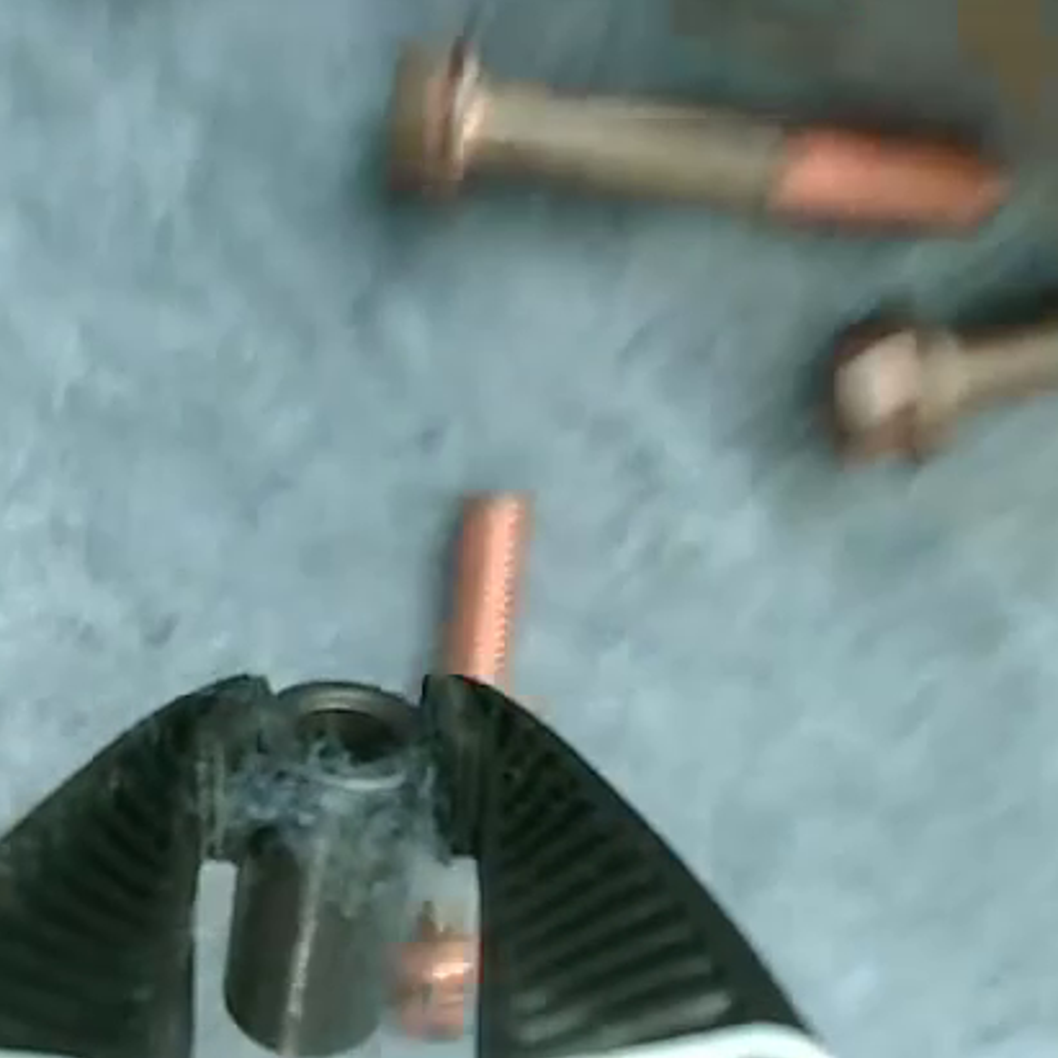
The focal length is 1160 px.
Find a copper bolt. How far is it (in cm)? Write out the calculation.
Position in the image: (464, 122)
Opposite edges: (392, 115), (977, 156)
Span in the image = sqrt((977 - 392)^2 + (156 - 115)^2) = 586 px
Real span ≈ 7.1 cm
Depth = focal length * real span / span in the image = 1160 * 7.1 / 586 = 14.1 cm
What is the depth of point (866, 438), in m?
0.141
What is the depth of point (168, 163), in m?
0.151
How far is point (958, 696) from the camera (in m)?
0.159
